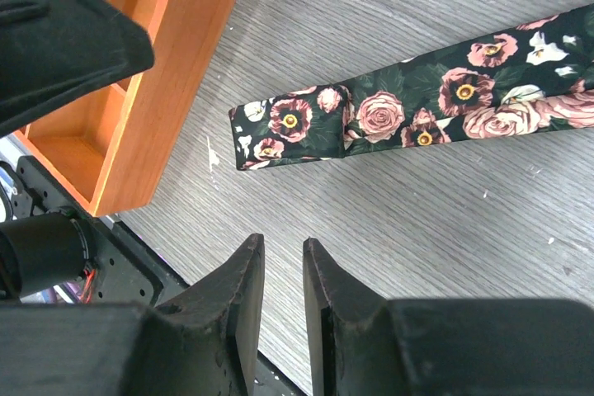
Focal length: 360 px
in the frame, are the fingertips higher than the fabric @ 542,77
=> No.
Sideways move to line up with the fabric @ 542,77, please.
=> 10.7 cm right.
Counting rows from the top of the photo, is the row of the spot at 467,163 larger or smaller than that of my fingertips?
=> Smaller.
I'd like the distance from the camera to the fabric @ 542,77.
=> 14.4 cm.
